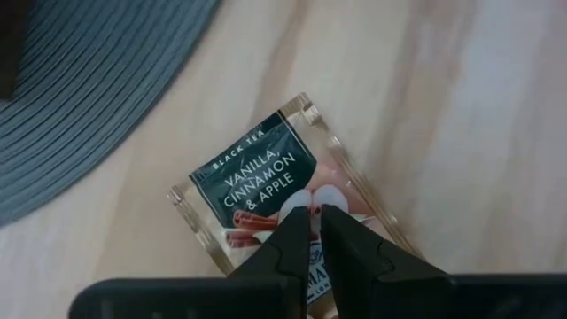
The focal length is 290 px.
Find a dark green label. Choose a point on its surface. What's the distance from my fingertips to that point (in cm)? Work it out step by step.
Where the fingertips would meet: at (312, 212), depth ≈ 11.0 cm
Dark green label: at (262, 169), depth ≈ 10.6 cm
Ahead = object depth − fingertip depth = 10.6 − 11.0 = -0.4 cm
Right of the fingertips ≈ -1.9 cm
Down from the fingertips ≈ -1.6 cm
Total distance = √(ahead² + right² + down²) = √((-0.4)² + (-1.9)² + (-1.6)²) = 2.5 cm
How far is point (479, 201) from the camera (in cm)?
9.7
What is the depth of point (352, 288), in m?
0.072
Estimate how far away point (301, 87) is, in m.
0.106
